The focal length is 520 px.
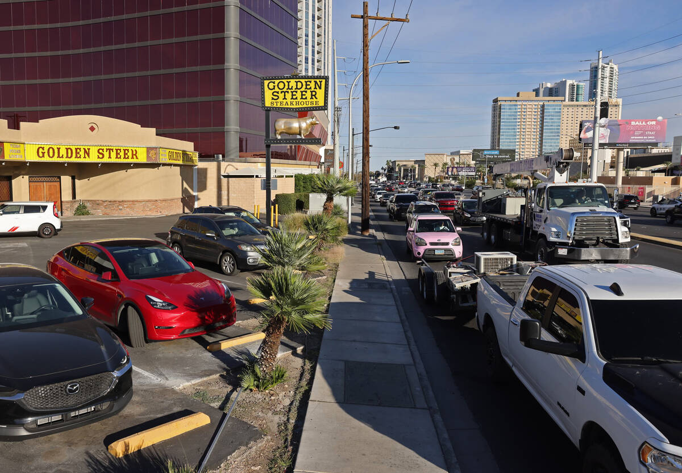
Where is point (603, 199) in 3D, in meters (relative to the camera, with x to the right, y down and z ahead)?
(8.23, -1.16, 16.36)

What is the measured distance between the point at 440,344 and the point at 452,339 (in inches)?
14.7

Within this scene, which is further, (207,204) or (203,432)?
(207,204)

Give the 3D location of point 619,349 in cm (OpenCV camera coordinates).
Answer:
(246, 100, 460)

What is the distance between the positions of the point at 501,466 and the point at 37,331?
525 centimetres

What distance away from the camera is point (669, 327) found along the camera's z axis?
473 centimetres

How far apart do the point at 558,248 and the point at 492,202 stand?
31.5 feet

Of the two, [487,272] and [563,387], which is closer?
[563,387]

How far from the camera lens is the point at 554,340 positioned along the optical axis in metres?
5.30

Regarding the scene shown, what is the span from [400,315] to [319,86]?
11.3 metres

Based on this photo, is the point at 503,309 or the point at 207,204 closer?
the point at 503,309

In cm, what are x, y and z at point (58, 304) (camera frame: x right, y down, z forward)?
(-360, 86, 666)

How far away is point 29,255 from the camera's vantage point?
58.3 ft

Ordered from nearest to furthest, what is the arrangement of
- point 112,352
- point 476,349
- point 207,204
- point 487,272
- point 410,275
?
point 112,352, point 476,349, point 487,272, point 410,275, point 207,204

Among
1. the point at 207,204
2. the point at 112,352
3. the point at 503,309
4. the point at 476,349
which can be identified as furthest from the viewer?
the point at 207,204

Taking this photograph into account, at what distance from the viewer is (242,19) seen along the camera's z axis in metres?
44.2

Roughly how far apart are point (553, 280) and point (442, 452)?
86.1 inches

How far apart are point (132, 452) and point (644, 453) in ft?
14.5

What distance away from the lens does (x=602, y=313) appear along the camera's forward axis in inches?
191

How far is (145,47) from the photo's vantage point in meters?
45.6

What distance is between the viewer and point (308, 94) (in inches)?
759

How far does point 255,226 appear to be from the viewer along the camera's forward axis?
58.4 ft

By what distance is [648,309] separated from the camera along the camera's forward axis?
16.0 ft
